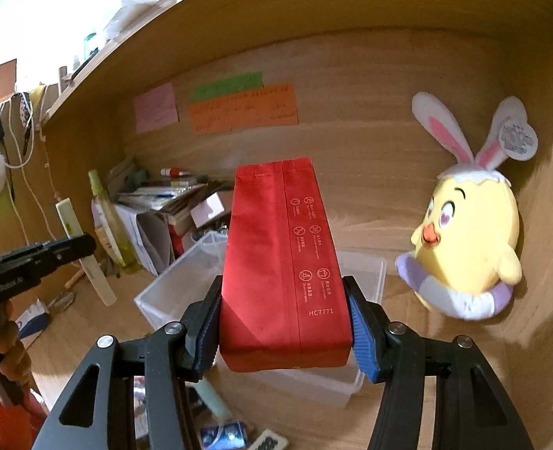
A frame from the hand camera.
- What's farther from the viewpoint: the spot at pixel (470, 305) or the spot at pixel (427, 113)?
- the spot at pixel (427, 113)
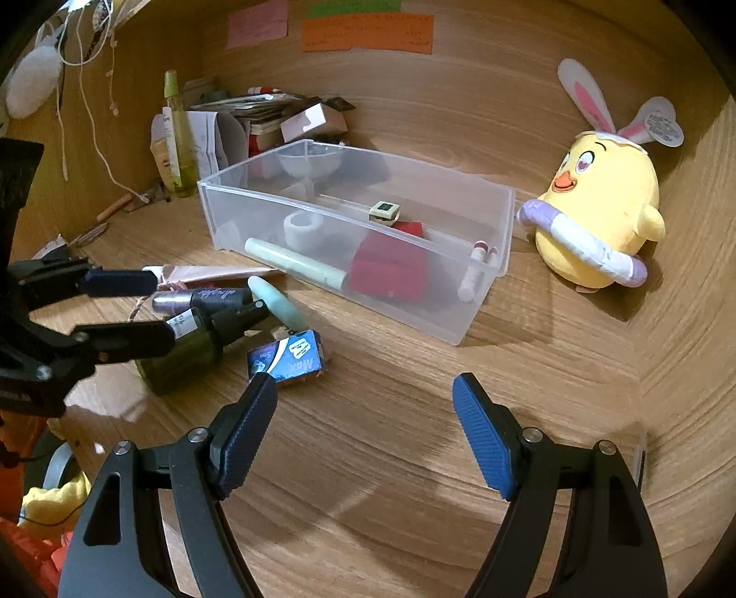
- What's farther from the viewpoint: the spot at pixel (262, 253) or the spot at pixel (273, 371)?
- the spot at pixel (262, 253)
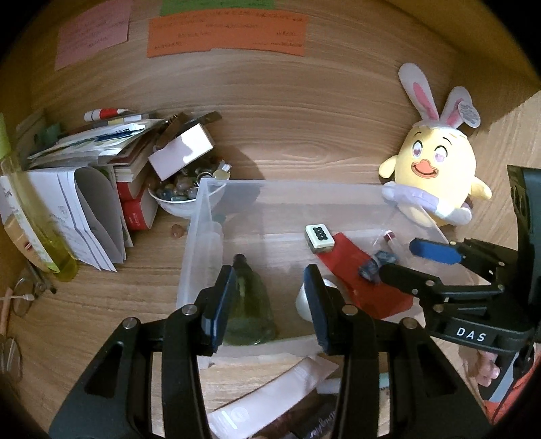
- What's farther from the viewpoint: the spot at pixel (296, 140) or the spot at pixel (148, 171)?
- the spot at pixel (296, 140)
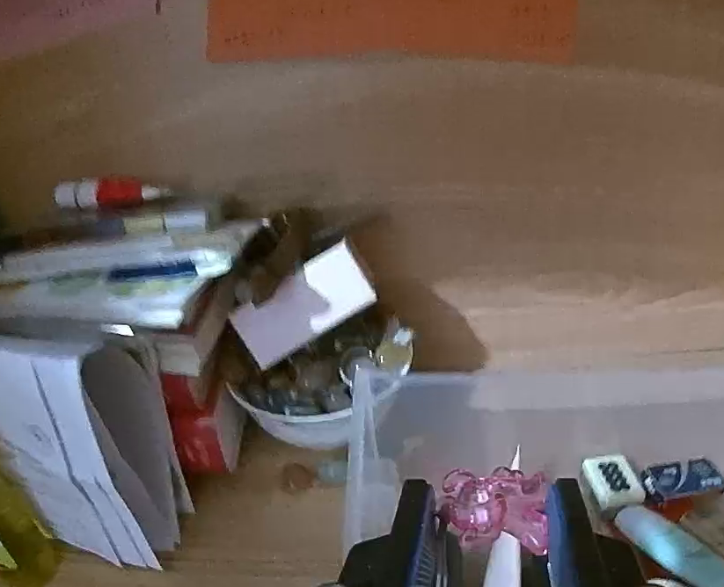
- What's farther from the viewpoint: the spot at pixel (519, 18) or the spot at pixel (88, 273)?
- the spot at pixel (519, 18)
